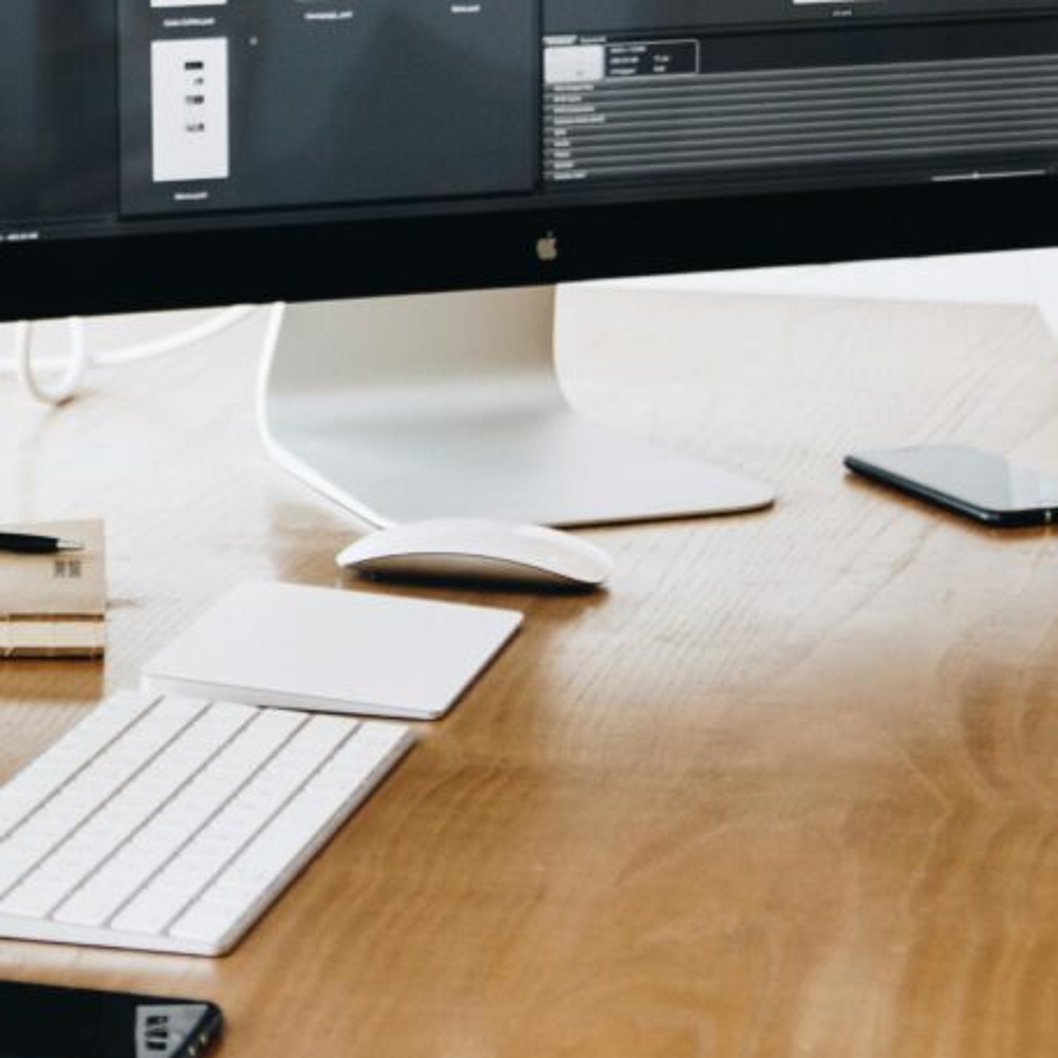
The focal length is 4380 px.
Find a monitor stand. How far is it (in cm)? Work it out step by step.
Location: (465, 418)
Opposite edges: (265, 363), (766, 502)
Size in the image = √((766 − 265)² + (502 − 363)²) = 520 px
Real size ≈ 22.4 cm
Depth = focal length × real size ÷ size in the image = 4380 × 22.4 ÷ 520 = 188.7 cm
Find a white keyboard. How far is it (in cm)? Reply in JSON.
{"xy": [149, 827], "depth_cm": 145.5}
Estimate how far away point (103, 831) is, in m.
1.449
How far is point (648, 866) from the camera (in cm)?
144.7
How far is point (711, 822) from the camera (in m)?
1.481
